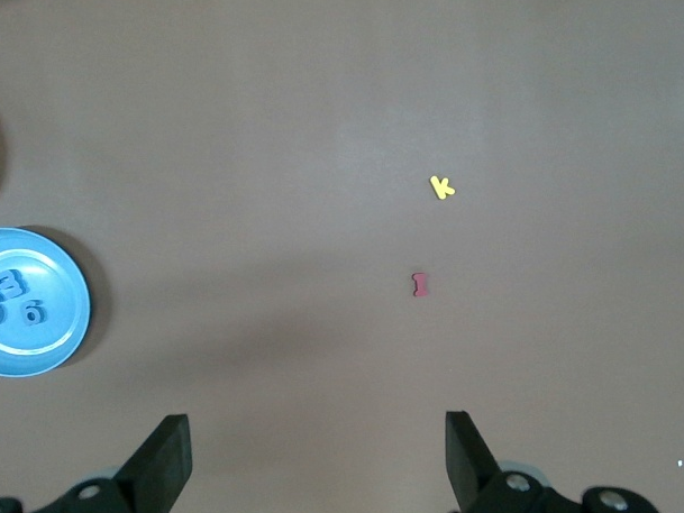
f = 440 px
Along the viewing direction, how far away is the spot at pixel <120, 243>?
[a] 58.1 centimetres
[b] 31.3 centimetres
[a]
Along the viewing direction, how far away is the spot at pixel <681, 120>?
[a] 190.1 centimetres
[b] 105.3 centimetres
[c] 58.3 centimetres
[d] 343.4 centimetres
[c]
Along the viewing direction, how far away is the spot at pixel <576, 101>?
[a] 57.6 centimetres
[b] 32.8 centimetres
[a]
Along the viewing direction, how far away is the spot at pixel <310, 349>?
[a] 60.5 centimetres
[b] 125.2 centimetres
[a]
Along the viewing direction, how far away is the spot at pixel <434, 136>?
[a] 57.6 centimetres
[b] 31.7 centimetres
[a]
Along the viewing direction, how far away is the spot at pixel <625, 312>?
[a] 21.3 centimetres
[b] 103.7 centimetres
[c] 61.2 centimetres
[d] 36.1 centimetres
[c]
